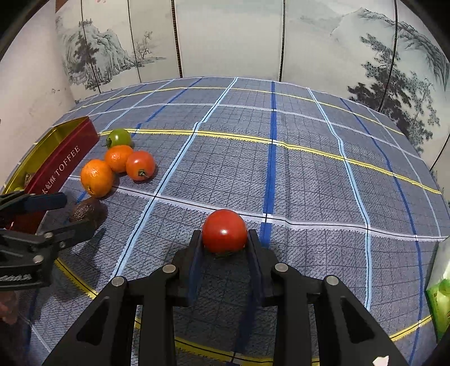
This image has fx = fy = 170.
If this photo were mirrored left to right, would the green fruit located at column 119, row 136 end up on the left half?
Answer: No
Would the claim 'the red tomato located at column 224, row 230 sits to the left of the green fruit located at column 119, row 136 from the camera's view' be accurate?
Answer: No
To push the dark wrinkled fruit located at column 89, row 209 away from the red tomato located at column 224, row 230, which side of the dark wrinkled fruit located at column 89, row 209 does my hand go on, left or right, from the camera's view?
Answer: Right
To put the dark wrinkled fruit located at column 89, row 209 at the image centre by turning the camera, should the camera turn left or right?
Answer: Left
